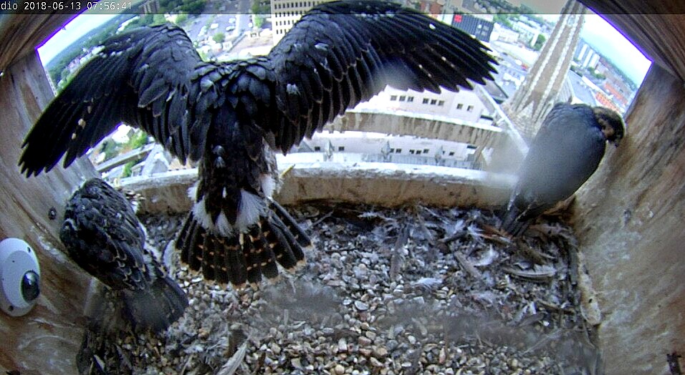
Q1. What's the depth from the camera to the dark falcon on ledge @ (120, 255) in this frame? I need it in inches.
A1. It's roughly 45.8 in from the lens.

